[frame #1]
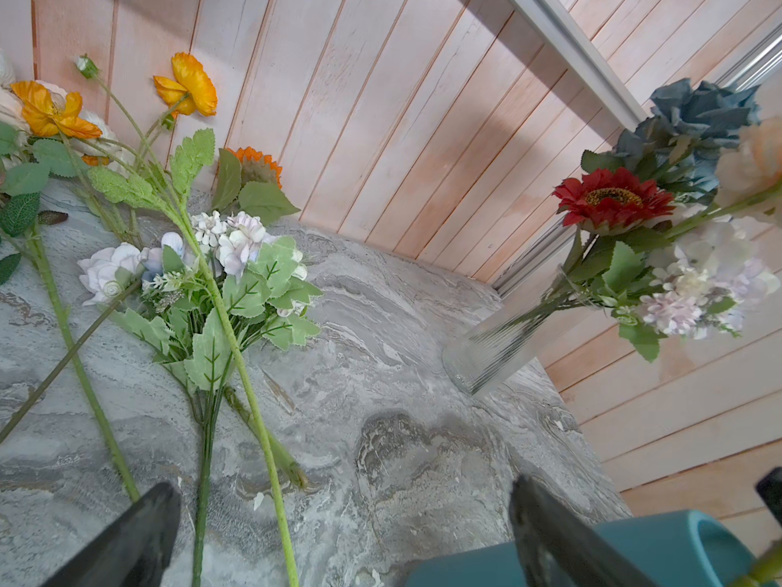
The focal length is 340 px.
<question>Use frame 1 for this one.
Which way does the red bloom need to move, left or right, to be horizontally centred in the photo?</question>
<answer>left</answer>
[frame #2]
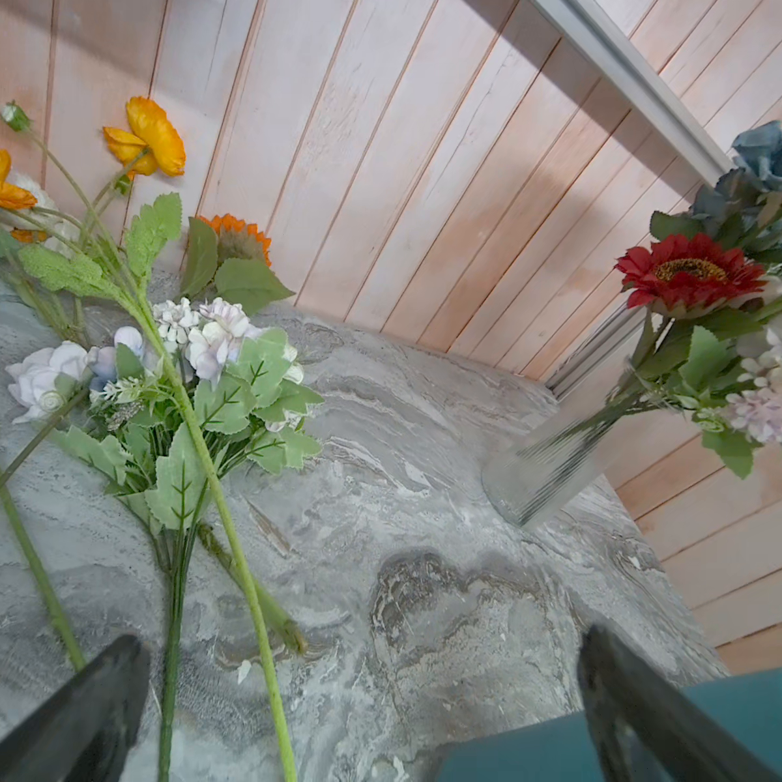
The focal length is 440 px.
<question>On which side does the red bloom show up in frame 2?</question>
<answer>right</answer>
